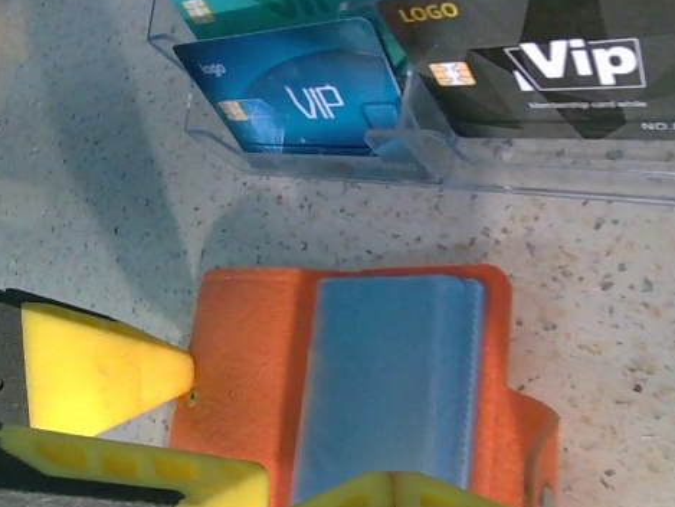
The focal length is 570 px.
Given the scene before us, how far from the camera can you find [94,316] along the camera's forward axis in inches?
8.67

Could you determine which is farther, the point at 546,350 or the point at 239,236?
the point at 239,236

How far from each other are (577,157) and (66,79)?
325 millimetres

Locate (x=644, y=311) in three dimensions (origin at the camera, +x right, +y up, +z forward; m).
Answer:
(0.077, -0.014, 0.134)

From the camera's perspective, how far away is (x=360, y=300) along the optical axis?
0.165 m

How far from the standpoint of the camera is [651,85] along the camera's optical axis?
4.82 inches

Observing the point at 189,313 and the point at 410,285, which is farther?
the point at 189,313

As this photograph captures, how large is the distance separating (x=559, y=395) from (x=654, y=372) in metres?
0.024

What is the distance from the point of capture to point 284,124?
0.200 meters

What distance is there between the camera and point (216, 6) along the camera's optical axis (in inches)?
7.39

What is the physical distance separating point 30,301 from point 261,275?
0.264 feet

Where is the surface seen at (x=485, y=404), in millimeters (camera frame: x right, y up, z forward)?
(38, -39, 140)

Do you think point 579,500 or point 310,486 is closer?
point 579,500

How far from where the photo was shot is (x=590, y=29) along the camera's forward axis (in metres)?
0.117

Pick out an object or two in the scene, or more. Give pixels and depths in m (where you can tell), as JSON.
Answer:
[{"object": "pocket", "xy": [393, 373], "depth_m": 0.151}, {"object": "clear plastic tray", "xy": [618, 172]}, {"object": "blue card", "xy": [301, 101], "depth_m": 0.184}, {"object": "black VIP card", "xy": [602, 62], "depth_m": 0.123}]

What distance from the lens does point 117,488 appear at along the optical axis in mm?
107

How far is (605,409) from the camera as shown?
13.5 centimetres

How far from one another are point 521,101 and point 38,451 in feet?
0.448
